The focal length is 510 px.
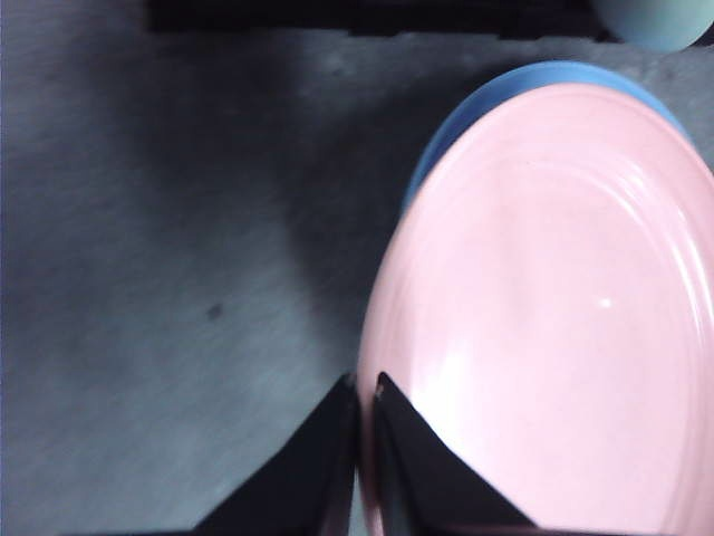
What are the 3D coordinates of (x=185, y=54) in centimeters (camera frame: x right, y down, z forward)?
(-7.6, -9.1, 21.6)

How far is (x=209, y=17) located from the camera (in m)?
0.211

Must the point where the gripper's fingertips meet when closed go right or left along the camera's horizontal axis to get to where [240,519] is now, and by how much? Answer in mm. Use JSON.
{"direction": "left", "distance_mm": 18}

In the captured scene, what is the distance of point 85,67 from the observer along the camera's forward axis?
0.203 meters

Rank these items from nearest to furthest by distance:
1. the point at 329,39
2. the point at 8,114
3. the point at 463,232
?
the point at 463,232 < the point at 8,114 < the point at 329,39

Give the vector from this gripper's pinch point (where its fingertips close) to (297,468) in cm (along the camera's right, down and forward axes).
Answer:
(-1.2, 0.2, -4.2)

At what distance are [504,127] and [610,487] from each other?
0.145m

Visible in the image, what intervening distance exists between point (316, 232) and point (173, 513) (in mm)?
131

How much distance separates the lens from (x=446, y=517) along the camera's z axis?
0.227 ft

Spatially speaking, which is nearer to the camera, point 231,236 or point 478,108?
point 231,236

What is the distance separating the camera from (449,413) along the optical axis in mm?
165

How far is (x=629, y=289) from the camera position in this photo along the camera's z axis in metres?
0.212

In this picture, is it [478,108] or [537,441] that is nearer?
[537,441]

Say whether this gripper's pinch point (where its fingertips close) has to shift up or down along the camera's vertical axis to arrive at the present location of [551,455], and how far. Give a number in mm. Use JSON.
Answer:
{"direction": "down", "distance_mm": 39}

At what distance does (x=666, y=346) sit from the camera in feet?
0.720

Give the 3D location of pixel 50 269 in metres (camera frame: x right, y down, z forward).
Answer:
(-0.121, 0.000, 0.196)

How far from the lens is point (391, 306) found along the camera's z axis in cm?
14.2

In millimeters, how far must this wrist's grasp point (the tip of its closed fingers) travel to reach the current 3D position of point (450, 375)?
52

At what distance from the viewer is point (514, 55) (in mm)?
275

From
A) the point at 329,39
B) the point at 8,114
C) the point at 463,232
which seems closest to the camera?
the point at 463,232

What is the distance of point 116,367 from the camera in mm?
203

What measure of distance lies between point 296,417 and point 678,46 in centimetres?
22.4

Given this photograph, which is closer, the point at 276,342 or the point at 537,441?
the point at 537,441

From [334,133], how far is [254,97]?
0.039 metres

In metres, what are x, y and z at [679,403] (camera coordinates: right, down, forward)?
(0.137, 0.059, 0.221)

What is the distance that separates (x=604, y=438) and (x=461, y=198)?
115 millimetres

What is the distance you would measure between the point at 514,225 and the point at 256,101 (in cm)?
12.6
